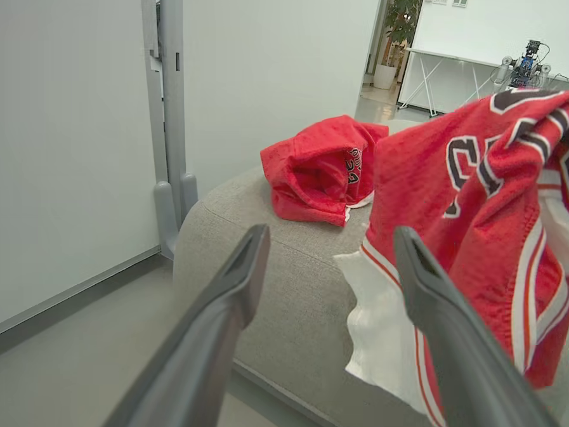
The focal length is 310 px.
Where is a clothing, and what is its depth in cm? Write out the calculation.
Position in the image: (318, 164)
Edges: (305, 220), (330, 119)
Size in pixels = √((330 − 305)² + (220 − 119)²) = 104 px
Actual size ≈ 13.5 cm
Distance = focal length × actual size / size in pixels = 310 × 13.5 / 104 = 40.2 cm
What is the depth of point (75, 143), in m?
0.500
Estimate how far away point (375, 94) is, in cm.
446.8
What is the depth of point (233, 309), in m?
0.076
